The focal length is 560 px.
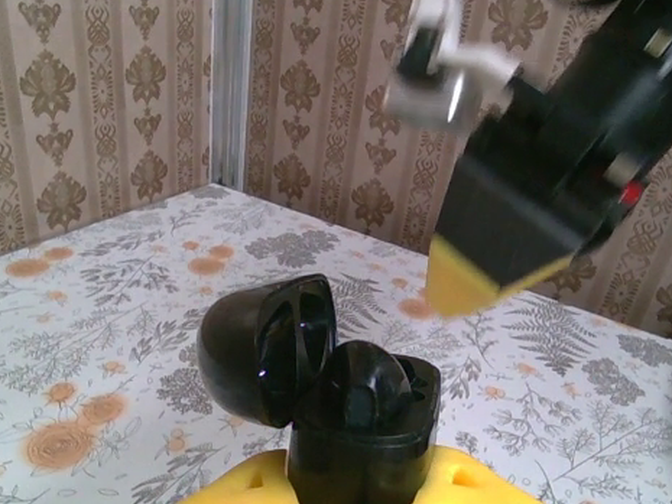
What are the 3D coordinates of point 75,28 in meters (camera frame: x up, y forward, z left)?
(0.251, 0.644, 0.292)

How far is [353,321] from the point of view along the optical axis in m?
0.572

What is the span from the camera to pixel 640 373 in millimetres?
546

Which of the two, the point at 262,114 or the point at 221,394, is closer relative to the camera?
the point at 221,394

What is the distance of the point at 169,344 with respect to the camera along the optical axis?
1.636 feet

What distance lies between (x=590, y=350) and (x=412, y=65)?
1.414 ft

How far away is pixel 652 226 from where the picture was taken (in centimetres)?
64.5

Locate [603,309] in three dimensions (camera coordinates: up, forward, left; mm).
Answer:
(-74, 703, -339)

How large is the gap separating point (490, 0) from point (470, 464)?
2.236ft

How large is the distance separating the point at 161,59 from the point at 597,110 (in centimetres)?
66.7

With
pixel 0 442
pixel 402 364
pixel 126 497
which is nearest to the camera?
pixel 402 364

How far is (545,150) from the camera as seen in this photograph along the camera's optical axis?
21.5cm

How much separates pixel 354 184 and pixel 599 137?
633 millimetres

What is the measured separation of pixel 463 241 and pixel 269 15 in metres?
0.688

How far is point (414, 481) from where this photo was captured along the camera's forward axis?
0.242ft

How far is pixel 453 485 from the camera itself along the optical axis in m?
0.073

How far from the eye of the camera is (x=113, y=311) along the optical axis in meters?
0.533

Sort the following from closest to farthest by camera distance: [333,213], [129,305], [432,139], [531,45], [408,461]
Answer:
[408,461] < [129,305] < [531,45] < [432,139] < [333,213]

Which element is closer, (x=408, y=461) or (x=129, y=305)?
(x=408, y=461)

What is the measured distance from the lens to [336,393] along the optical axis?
78 mm

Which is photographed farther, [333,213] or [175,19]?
[333,213]

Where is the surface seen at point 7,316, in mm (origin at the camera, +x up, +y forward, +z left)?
(-59, 505, 295)

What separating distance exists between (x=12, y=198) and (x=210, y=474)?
437mm
